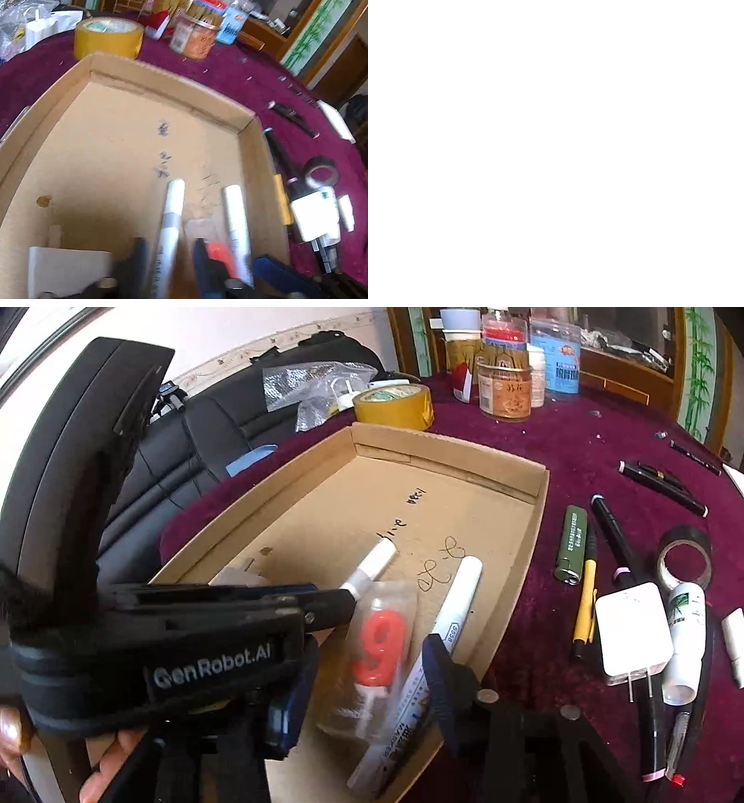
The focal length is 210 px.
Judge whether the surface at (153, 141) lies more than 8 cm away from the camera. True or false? true
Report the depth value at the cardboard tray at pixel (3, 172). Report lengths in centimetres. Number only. 9.7
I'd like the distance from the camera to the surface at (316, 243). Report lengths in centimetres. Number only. 19.7
